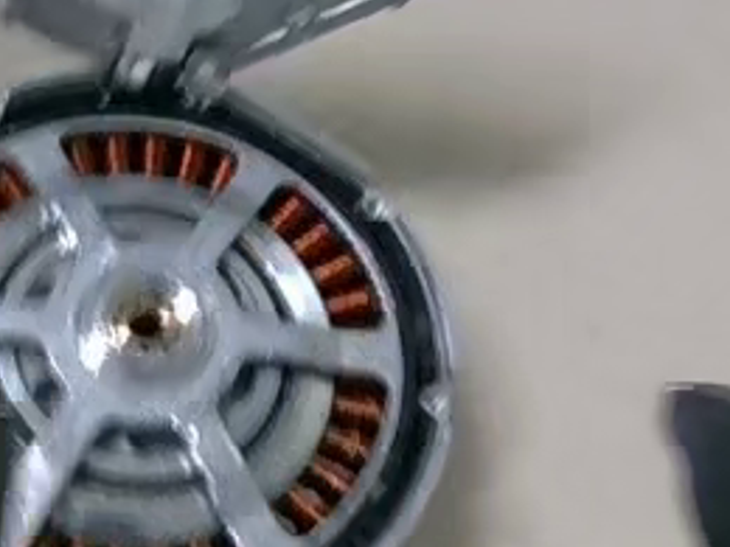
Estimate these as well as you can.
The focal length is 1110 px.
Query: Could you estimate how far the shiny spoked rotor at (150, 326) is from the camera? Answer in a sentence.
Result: Relative to the camera, the shiny spoked rotor at (150, 326) sits at a depth of 5.9 inches.
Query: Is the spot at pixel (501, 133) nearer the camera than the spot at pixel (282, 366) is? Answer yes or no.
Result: No.
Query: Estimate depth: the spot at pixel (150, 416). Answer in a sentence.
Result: The distance between the lens and the spot at pixel (150, 416) is 5.6 inches.
